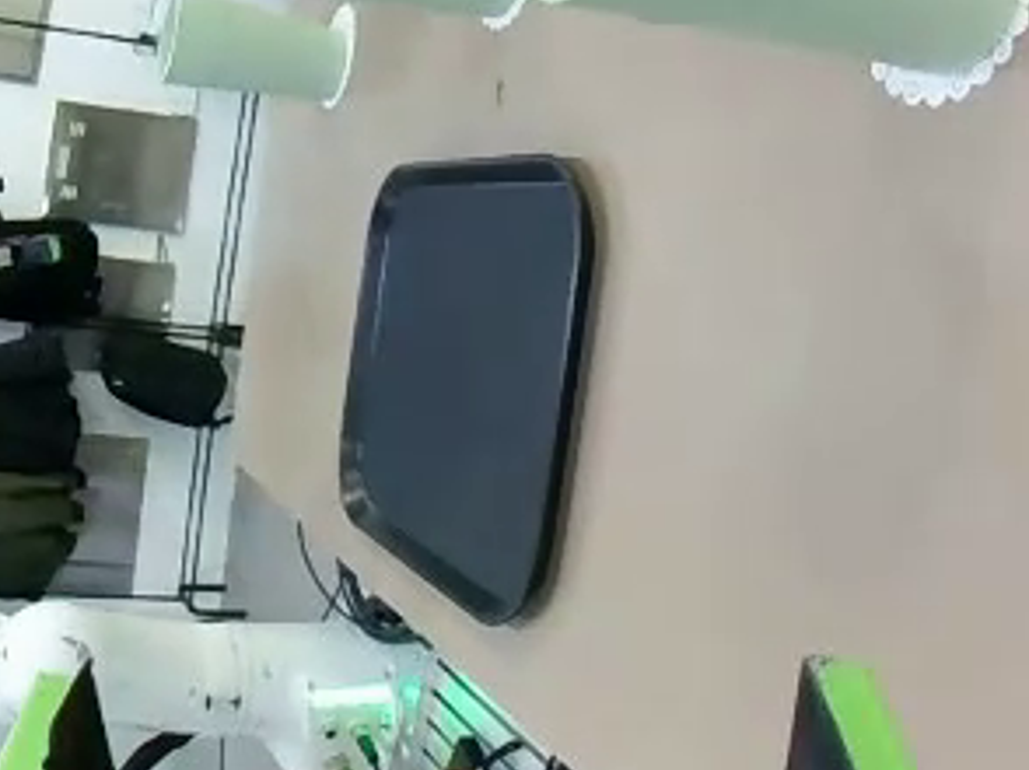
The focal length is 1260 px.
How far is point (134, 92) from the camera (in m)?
4.421
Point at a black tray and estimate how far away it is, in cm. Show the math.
Position in the image: (477, 243)
Edges: (437, 590), (491, 160)
Apparent span = sqrt((491 - 437)^2 + (590 - 160)^2) = 433 px
Physical span: about 26.5 cm
Distance from the camera = focal length * physical span / apparent span = 1260 * 26.5 / 433 = 77.1 cm
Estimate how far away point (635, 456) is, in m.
0.596
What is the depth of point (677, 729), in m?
0.534
